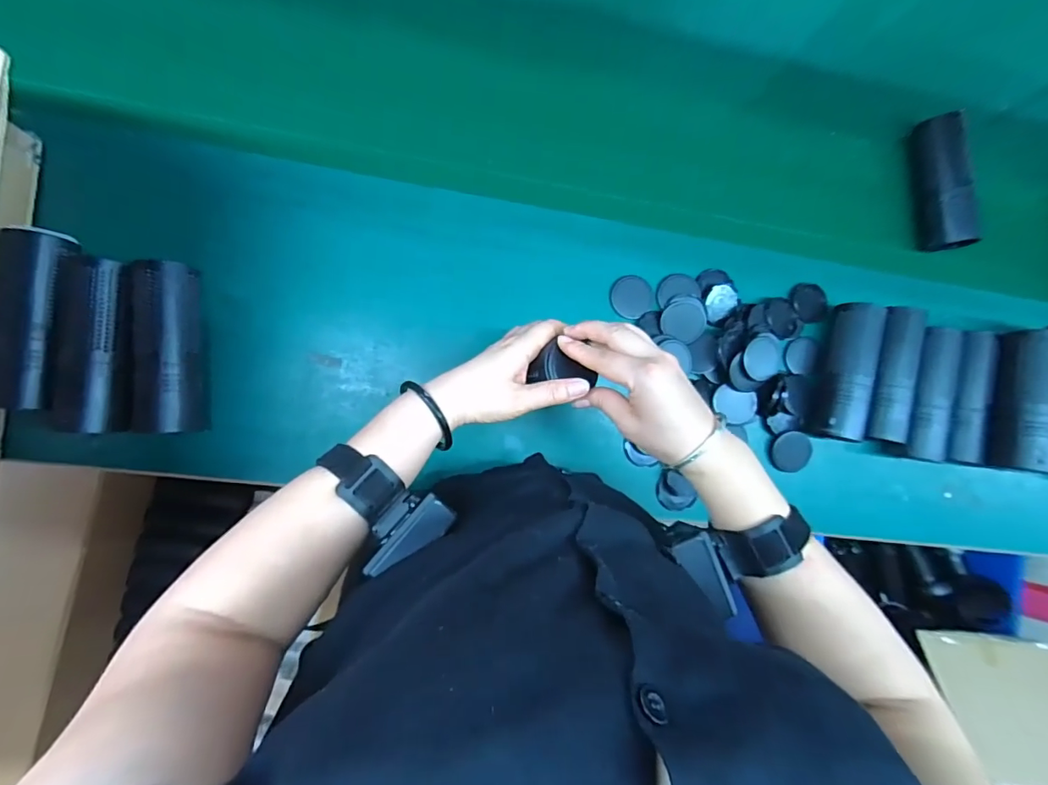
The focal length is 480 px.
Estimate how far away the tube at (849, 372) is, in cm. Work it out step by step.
Edge pixels: (861, 303), (838, 438)
Physical span ≈ 16.7 cm
Span in pixels = √((861 - 838)² + (438 - 303)²) = 137 px
Depth = focal length × physical span / span in pixels = 480 × 16.7 / 137 = 58.5 cm
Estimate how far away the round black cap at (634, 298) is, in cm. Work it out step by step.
Edge pixels: (631, 275), (631, 321)
Physical span ≈ 5.5 cm
Span in pixels = 321 - 275 = 46 px
Depth = focal length × physical span / span in pixels = 480 × 5.5 / 46 = 57.4 cm
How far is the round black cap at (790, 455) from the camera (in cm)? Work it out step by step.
Edge pixels: (768, 452), (813, 452)
Physical span ≈ 5.5 cm
Span in pixels = 813 - 768 = 45 px
Depth = focal length × physical span / span in pixels = 480 × 5.5 / 45 = 58.7 cm
